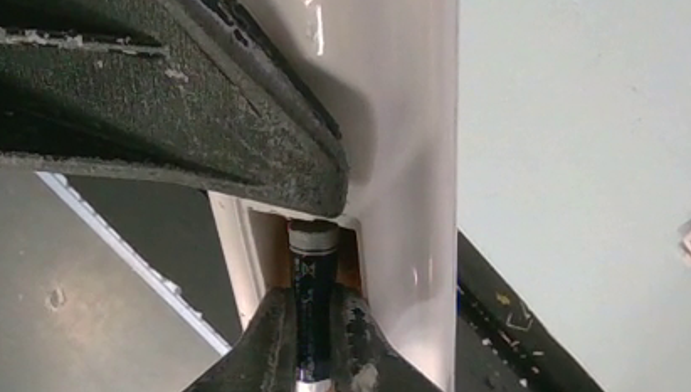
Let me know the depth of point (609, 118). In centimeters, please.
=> The depth is 35.9 cm.
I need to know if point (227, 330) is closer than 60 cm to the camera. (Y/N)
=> Y.
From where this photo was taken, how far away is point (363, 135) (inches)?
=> Estimated at 4.4 in.
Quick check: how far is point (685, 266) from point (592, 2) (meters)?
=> 0.143 m or so.
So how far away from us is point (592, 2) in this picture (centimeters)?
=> Its depth is about 34.3 cm.
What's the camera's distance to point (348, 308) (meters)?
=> I'd say 0.122 m.
